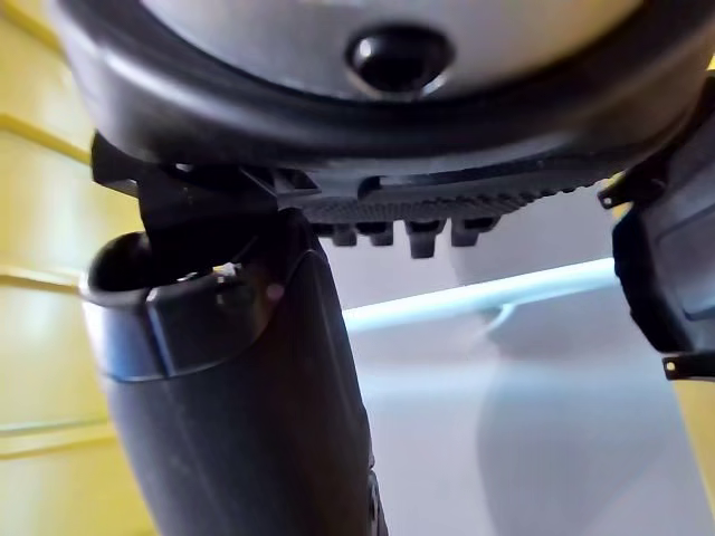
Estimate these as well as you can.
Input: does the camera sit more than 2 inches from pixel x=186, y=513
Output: yes
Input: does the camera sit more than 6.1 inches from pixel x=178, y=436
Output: no
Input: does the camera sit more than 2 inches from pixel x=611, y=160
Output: yes
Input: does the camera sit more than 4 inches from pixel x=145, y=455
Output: no
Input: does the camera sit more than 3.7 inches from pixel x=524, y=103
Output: no
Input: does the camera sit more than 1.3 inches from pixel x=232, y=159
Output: yes
